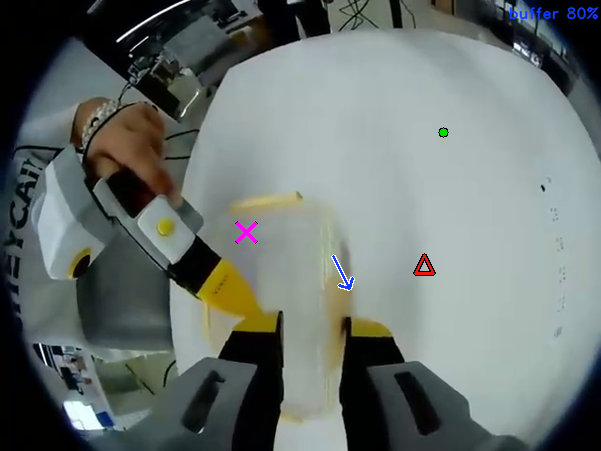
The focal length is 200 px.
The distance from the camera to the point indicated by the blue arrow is 19.0 centimeters.
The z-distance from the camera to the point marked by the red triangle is 17.2 centimeters.
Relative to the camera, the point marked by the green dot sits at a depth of 19.4 centimeters.
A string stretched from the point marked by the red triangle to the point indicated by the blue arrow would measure 8.1 centimeters.
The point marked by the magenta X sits 24.2 centimeters from the camera.
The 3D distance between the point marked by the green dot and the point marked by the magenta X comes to 29.1 centimeters.
